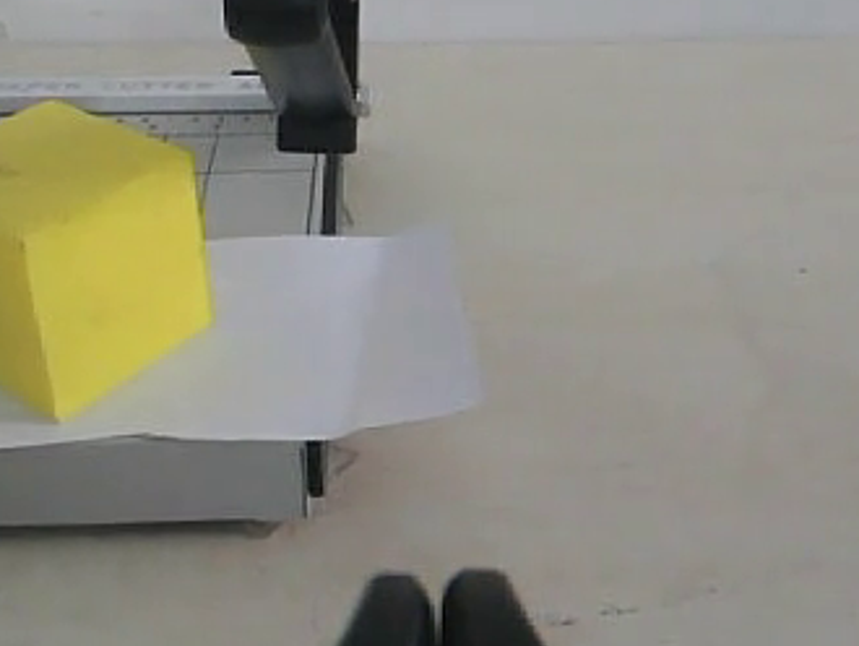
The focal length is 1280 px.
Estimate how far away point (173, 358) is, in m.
0.388
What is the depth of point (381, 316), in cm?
40.8
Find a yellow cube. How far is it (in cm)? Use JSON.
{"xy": [48, 230], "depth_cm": 33.6}
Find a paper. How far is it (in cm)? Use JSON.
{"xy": [337, 337], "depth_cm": 39.8}
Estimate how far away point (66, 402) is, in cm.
36.3
